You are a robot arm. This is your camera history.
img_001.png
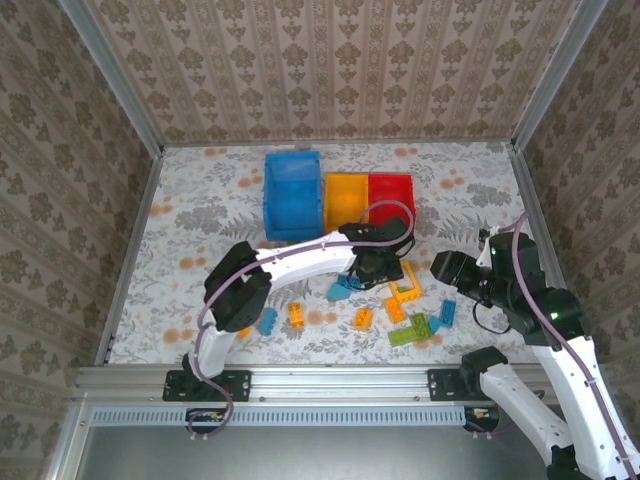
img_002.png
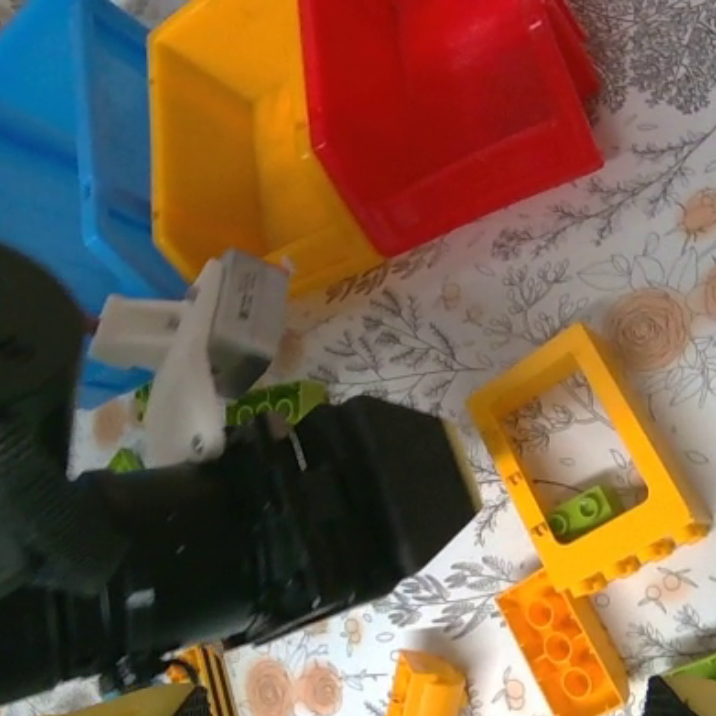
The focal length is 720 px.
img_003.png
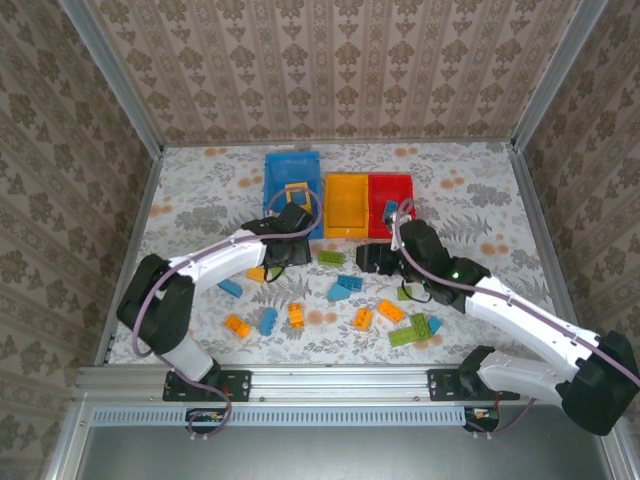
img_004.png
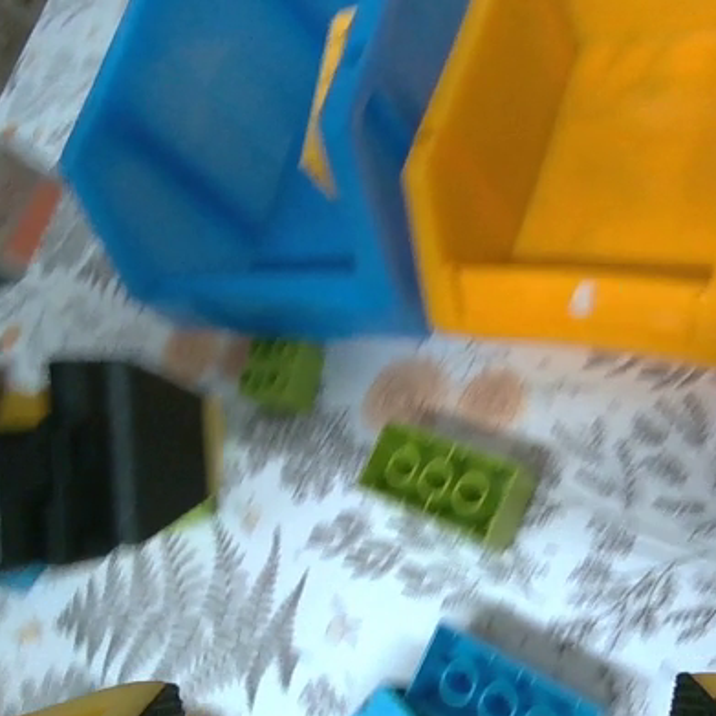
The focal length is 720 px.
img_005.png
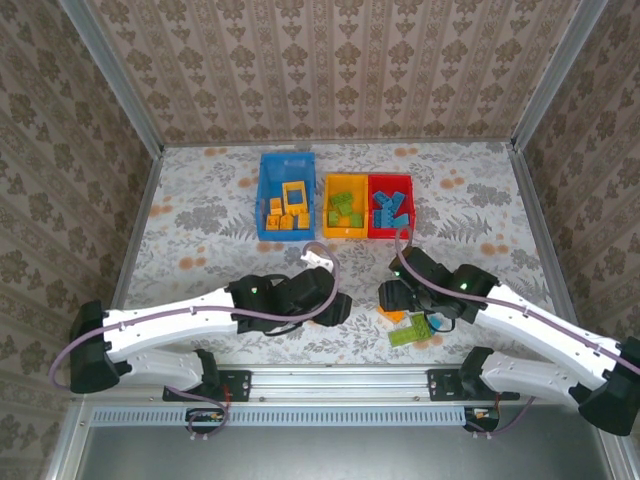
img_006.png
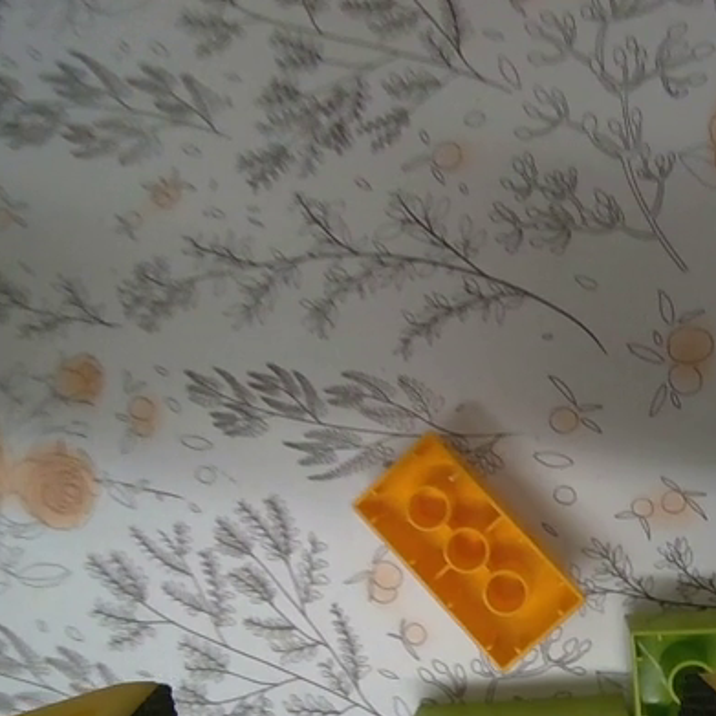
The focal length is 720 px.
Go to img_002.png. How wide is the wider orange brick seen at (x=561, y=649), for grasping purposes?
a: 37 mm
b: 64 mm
a
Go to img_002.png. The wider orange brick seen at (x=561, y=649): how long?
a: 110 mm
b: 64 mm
b
